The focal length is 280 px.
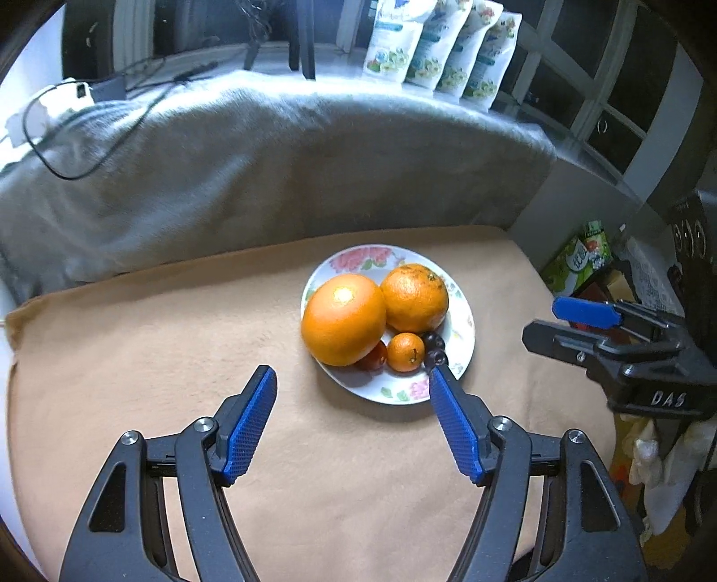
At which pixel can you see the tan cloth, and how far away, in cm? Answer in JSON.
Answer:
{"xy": [179, 358], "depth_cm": 22.5}

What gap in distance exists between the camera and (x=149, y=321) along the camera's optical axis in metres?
0.237

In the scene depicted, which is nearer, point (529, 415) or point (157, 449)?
point (157, 449)

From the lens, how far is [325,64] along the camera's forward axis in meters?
0.348

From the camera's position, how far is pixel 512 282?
363mm

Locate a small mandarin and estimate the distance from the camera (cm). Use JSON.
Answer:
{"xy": [404, 352], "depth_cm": 24.0}

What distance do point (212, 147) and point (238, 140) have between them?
2.4 centimetres

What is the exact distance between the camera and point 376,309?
20.7 cm

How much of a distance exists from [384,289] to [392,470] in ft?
0.556

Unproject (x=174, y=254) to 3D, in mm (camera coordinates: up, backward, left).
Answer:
(44, -246, 189)

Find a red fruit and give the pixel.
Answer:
(374, 358)

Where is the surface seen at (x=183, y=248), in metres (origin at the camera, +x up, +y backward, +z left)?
(0.049, -0.244, 0.175)

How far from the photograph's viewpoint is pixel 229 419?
76 mm

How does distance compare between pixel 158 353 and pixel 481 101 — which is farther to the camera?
pixel 481 101

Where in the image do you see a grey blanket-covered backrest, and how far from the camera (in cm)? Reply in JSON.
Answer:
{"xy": [268, 178], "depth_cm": 22.4}

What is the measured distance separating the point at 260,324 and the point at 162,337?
10.8cm

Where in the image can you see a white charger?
[49,112]

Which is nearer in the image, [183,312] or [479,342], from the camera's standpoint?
[183,312]

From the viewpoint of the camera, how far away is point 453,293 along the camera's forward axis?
298mm

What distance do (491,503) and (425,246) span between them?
1.121 feet

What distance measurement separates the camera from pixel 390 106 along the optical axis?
21.5 cm

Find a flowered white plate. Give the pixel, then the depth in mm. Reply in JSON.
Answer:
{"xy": [466, 327], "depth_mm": 275}

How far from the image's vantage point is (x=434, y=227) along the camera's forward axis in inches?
14.99
